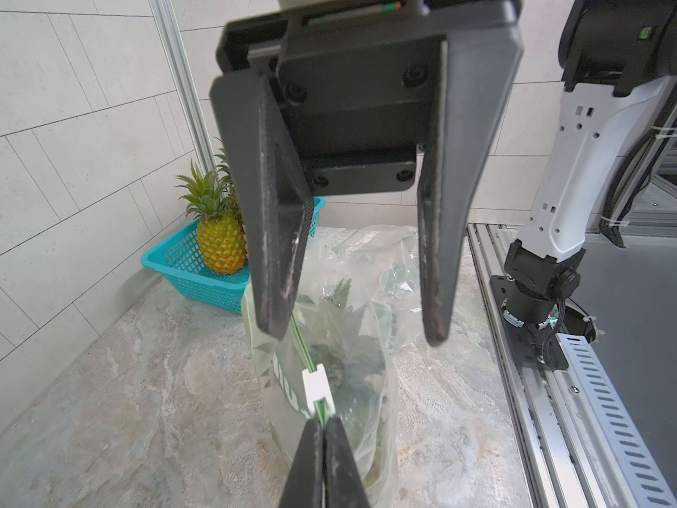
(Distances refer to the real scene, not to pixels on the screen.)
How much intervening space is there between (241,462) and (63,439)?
26.3 cm

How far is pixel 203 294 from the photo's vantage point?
53.1 centimetres

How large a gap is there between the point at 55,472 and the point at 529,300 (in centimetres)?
70.2

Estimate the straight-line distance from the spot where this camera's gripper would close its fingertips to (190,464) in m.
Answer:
0.366

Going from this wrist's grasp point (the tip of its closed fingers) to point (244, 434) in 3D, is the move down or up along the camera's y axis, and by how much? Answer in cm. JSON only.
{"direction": "down", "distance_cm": 17.4}

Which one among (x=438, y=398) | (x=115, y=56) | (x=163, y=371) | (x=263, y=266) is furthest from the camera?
(x=115, y=56)

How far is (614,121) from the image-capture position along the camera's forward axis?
29.3 cm

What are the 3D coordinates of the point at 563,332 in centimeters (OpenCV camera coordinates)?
(37.5, 12.4, 48.4)

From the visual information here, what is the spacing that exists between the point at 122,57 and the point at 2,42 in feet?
0.613

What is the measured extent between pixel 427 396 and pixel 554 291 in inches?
9.42

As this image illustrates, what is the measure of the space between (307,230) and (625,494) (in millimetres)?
454

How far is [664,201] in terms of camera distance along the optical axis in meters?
0.799

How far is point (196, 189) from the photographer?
0.540 metres

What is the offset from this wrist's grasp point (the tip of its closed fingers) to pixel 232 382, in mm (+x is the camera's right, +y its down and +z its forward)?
(-162, 134, 335)

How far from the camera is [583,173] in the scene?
331 millimetres

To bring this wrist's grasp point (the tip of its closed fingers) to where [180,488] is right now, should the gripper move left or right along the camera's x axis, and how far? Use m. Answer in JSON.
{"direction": "left", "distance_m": 0.186}

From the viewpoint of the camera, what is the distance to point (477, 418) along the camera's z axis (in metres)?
0.381

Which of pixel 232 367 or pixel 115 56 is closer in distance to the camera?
pixel 232 367

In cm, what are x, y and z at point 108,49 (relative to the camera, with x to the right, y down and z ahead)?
(-42.7, -35.6, 52.5)

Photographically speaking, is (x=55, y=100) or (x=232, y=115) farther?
(x=55, y=100)

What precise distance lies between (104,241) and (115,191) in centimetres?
9.4

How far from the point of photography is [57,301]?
0.466 meters

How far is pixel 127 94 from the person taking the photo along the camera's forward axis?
56.8 centimetres

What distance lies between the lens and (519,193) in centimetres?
71.9

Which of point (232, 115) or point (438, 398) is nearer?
point (232, 115)

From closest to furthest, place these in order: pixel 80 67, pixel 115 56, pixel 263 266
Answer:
pixel 263 266 < pixel 80 67 < pixel 115 56

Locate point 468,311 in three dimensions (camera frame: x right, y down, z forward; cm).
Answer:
(23.9, 10.1, 53.2)
